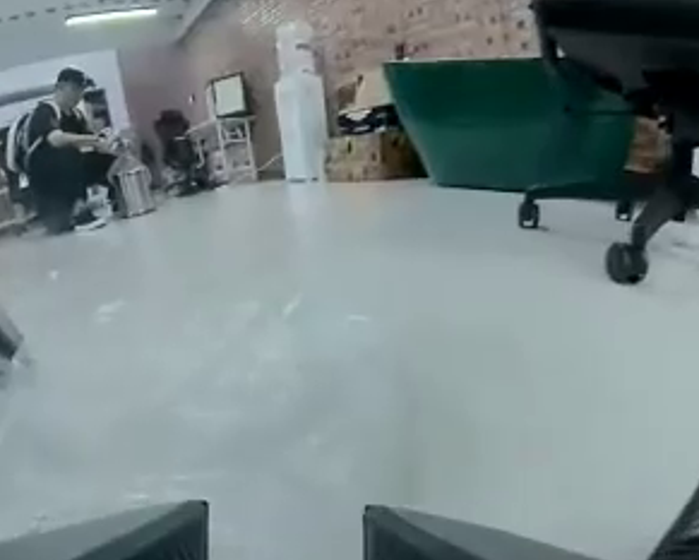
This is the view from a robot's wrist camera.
How far from the camera would you say the point at <411, 121> is in metres? Approximately 1.77 metres
What's the 3D distance the point at <176, 364> to the point at <265, 503> in metres? Approximately 0.22 metres
Please tell me whether the point at <193, 109> or the point at <145, 188> is farther from the camera. The point at <193, 109>
Of the two, the point at <265, 503> and the point at <176, 364>, which one is farther back? The point at <176, 364>
